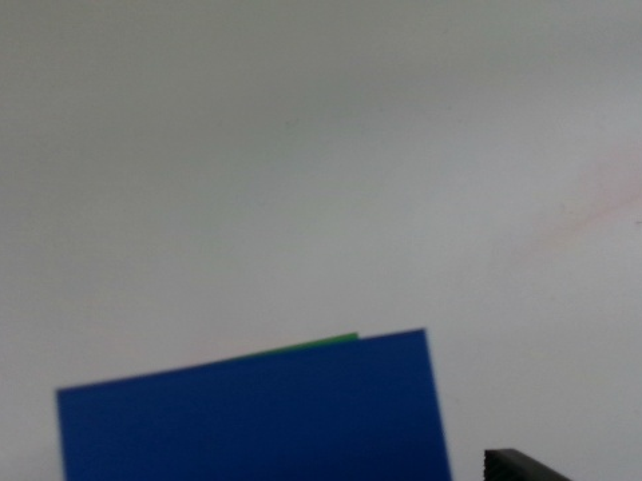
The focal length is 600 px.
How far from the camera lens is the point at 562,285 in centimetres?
21.9

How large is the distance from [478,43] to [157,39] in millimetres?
123

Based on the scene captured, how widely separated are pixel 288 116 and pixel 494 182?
0.081 meters

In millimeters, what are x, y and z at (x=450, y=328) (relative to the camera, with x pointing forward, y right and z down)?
(221, 47, 32)

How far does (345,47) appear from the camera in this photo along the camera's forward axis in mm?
231

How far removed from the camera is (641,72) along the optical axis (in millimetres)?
224

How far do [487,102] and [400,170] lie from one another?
0.134ft

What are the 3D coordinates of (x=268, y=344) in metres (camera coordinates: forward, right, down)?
(0.223, -0.019, 0.038)

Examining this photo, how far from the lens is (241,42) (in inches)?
9.19

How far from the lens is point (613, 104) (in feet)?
0.732

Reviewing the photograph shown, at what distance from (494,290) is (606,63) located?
93mm

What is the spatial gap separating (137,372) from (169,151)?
0.084m

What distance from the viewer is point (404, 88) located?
0.228m

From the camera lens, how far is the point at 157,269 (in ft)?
0.747

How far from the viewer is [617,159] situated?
222mm

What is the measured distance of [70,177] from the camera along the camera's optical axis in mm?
233

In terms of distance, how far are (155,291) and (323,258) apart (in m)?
0.064

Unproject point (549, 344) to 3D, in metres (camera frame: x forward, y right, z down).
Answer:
(0.218, 0.082, 0.037)
